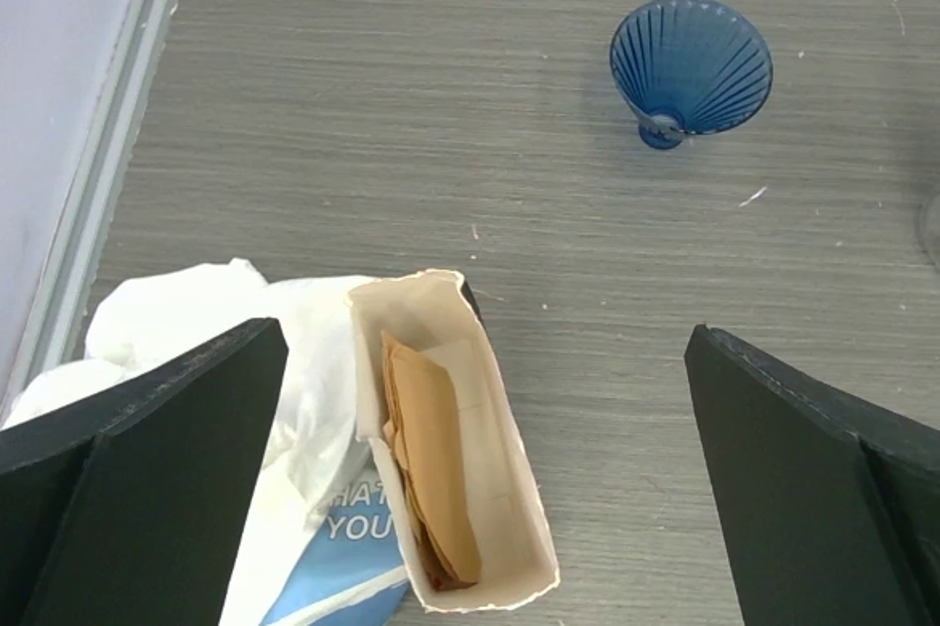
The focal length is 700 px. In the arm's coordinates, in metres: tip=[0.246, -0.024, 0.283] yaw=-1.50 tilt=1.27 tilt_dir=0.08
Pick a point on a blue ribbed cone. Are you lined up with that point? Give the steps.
Blue ribbed cone: at (688, 48)
Going straight down, the gripper lands at: (489, 441)
Error right in the image ≈ 0.124 m
Error up in the image ≈ 0.248 m
Image right, in the arm's axes = (cos(yaw), sin(yaw)) = (cos(-1.50), sin(-1.50)) = (0.071, -0.997)
Image up, in the arm's axes = (-sin(yaw), cos(yaw)) = (0.997, 0.071)
Move = error right × image right + error up × image up = 0.124 × (0.071, -0.997) + 0.248 × (0.997, 0.071) = (0.256, -0.106) m
Target = tip + move = (0.246, -0.024) + (0.256, -0.106) = (0.502, -0.130) m
Length of the move = √(0.256² + (-0.106)²) = 0.277 m
Lined up (within 0.02 m)? 0.277 ≥ 0.02, so no
